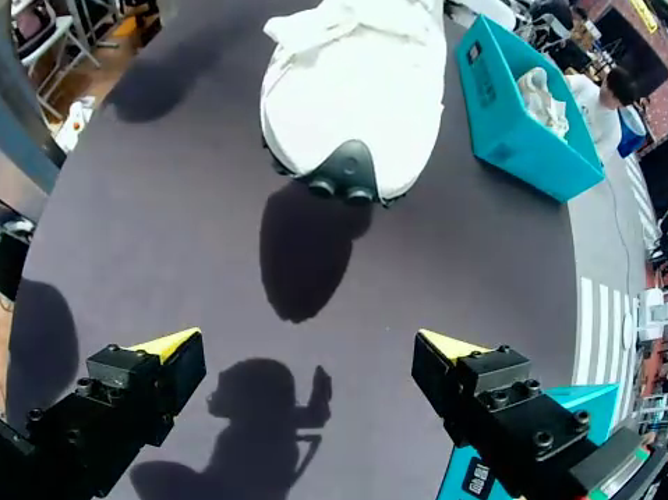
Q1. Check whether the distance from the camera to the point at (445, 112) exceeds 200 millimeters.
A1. Yep.

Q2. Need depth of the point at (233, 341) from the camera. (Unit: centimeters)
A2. 29.9 centimeters.

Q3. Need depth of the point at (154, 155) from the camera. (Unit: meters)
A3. 0.323 meters.

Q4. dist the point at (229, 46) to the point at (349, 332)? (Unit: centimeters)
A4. 50.3 centimeters.

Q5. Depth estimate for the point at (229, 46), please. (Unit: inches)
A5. 15.9 inches.

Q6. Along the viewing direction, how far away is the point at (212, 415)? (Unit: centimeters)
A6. 27.0 centimeters.

